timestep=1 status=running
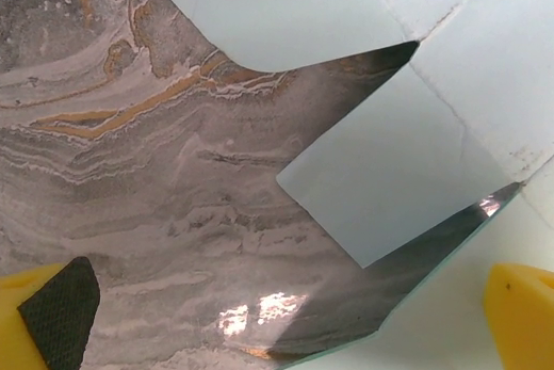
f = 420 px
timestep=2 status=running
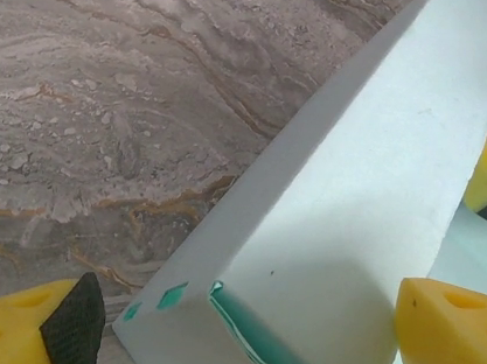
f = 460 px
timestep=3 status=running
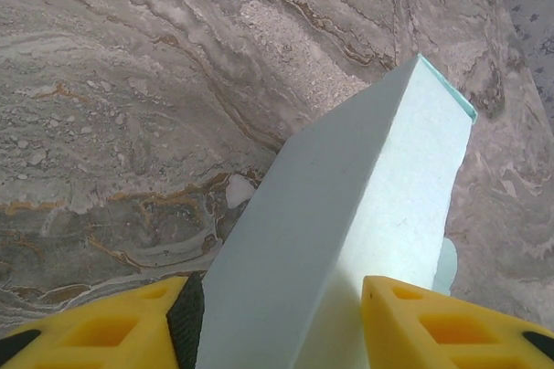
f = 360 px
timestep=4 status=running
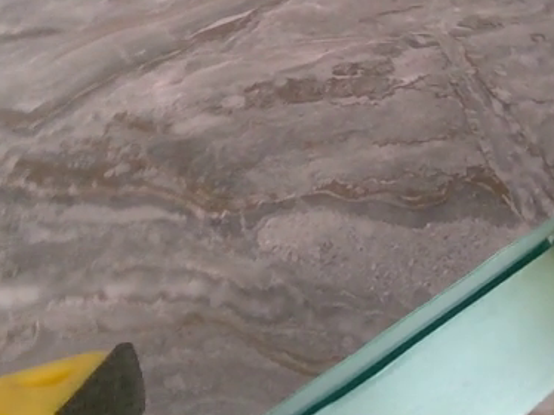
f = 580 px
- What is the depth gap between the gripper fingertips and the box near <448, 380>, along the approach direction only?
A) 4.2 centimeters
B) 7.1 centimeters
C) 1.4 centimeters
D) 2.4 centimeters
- B)
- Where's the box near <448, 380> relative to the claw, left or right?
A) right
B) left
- A)
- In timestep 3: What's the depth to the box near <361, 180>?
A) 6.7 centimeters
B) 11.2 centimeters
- B)
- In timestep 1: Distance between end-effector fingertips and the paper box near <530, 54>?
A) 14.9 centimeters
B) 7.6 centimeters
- B)
